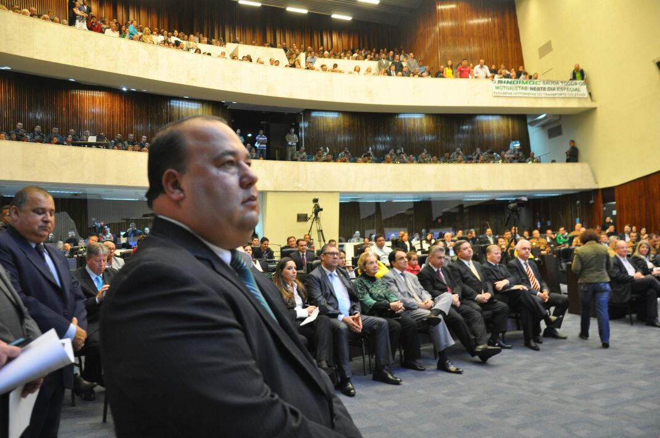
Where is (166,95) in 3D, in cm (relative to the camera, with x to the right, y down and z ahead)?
(-527, -400, 1641)

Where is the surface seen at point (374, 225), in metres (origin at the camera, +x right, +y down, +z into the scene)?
(1.64, 0.24, 18.75)

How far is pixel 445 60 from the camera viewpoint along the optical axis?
64.1 feet

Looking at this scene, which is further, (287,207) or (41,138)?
(287,207)

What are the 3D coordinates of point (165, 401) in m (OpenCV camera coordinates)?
(-0.26, 0.29, 0.80)

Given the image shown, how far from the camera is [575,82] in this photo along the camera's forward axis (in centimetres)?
1759

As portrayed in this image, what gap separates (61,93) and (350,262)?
32.1 ft

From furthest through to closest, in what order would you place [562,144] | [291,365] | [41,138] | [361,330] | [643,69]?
[562,144]
[643,69]
[41,138]
[361,330]
[291,365]

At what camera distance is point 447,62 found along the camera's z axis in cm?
1919

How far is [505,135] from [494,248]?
1482 centimetres

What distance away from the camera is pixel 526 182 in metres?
17.7

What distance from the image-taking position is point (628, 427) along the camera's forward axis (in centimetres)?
343

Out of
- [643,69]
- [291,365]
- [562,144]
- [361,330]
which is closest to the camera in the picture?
[291,365]

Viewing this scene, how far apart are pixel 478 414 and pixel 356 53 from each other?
1746 centimetres

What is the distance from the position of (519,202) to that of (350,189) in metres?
9.13

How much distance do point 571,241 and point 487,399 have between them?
10987mm

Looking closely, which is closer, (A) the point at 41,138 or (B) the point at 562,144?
(A) the point at 41,138

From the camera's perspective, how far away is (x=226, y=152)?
1044mm

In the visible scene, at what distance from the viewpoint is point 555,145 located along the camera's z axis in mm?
19766

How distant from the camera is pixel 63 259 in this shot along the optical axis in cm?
301

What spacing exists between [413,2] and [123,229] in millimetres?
13920

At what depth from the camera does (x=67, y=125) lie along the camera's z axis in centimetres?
1498

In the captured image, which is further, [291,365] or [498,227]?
[498,227]
